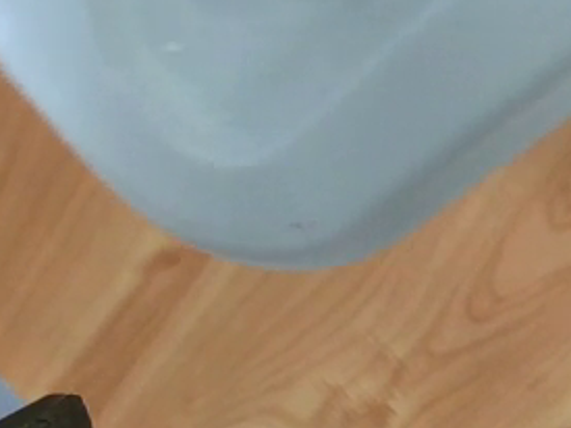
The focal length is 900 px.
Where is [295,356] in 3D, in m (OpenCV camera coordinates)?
(0.004, 0.052, 0.321)

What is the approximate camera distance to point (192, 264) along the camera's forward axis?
32.6 cm

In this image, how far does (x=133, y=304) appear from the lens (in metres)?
0.345

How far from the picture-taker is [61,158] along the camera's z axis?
334mm

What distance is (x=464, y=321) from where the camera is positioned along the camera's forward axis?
287 millimetres

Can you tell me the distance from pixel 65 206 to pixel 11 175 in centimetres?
2.5

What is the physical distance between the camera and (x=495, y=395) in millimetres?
292

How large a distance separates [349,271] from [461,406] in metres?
0.060

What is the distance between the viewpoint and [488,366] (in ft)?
0.948

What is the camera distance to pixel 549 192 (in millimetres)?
261

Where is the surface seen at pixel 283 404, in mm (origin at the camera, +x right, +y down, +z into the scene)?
(0, 71, 332)

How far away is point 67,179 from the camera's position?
336 mm

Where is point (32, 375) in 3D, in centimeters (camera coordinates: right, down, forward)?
(-10.7, 6.9, 38.4)

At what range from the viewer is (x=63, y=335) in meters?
0.367
